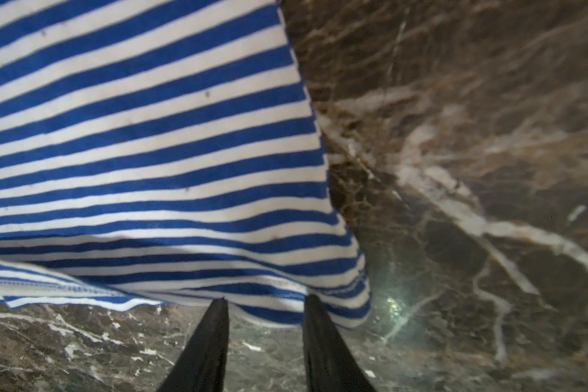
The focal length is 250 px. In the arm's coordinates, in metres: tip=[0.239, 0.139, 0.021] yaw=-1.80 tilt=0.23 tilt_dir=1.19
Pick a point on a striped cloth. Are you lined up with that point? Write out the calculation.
Striped cloth: pixel (117, 169)
Where the gripper would land: (272, 288)
Gap right in the picture ≈ -0.059 m
Gap up in the picture ≈ 0.046 m
Picture right, in the arm's axes = (cos(yaw), sin(yaw)) = (cos(-1.80), sin(-1.80)) = (-0.227, -0.974)
Picture up, in the arm's axes = (-sin(yaw), cos(yaw)) = (0.974, -0.227)
Move = gap right * picture right + gap up * picture up = -0.059 * (-0.227, -0.974) + 0.046 * (0.974, -0.227) = (0.058, 0.047) m
Target = tip + move = (0.239, 0.139) + (0.058, 0.047) = (0.297, 0.186) m
Length of the move = sqrt(0.058^2 + 0.047^2) = 0.075 m
Lined up (within 0.02 m)? 0.075 >= 0.02, so no
